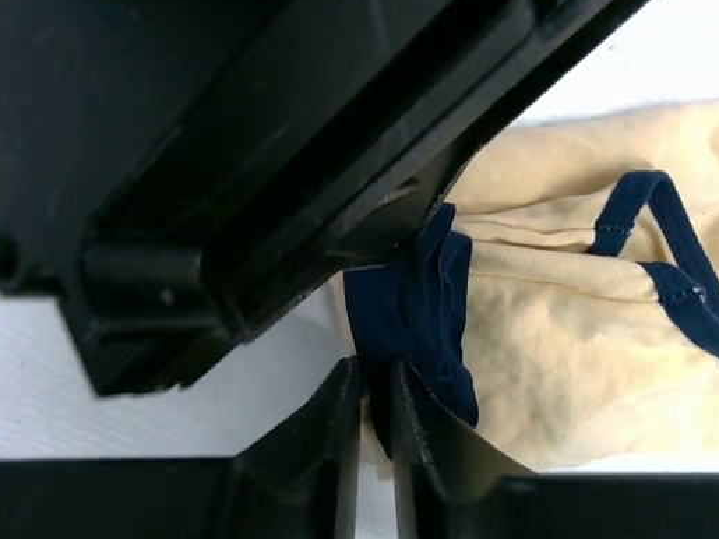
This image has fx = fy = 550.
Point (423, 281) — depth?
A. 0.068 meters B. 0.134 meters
B
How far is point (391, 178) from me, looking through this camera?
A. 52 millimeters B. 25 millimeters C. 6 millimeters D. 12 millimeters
A
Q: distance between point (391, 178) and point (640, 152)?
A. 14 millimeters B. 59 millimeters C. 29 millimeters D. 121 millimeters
D
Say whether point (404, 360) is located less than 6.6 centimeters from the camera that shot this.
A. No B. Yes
A
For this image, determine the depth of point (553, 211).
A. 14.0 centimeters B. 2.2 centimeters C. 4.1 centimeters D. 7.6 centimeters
A
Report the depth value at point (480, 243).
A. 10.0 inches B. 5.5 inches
B
